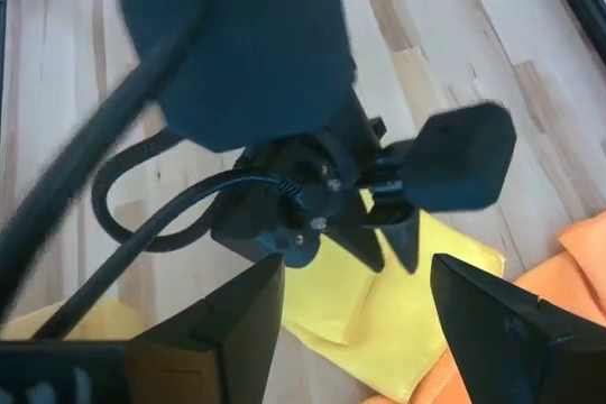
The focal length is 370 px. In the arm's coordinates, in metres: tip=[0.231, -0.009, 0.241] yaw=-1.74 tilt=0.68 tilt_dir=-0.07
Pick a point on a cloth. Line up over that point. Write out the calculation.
Cloth: at (358, 314)
Where the gripper would land: (358, 306)
Gap right in the image ~ 0.000 m
Gap up in the image ~ -0.007 m
Image right, in the arm's axes = (cos(yaw), sin(yaw)) = (cos(-1.74), sin(-1.74)) = (-0.168, -0.986)
Image up, in the arm's axes = (-sin(yaw), cos(yaw)) = (0.986, -0.168)
Move = gap right * image right + gap up * image up = 0.000 * (-0.168, -0.986) + (-0.007) * (0.986, -0.168) = (-0.007, 0.001) m
Goal = tip + move = (0.231, -0.009) + (-0.007, 0.001) = (0.224, -0.008) m
Distance to move = sqrt((-0.007)**2 + 0.001**2) = 0.007 m
Lined up already (within 0.02 m)? 0.007 < 0.02, so yes
